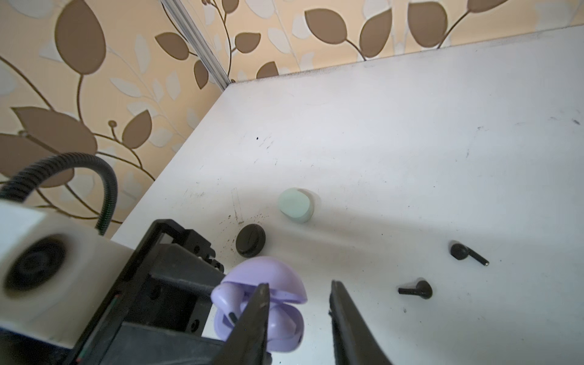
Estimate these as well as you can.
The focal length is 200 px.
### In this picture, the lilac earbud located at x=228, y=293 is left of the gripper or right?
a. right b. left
b

